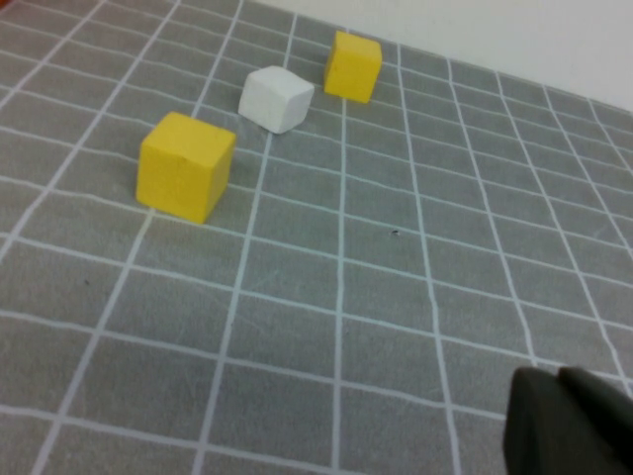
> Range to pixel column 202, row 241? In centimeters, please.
~26.6 centimetres.
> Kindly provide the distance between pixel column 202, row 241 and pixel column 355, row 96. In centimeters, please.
~18.5 centimetres.
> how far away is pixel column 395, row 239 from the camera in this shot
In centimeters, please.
~30.7 centimetres.
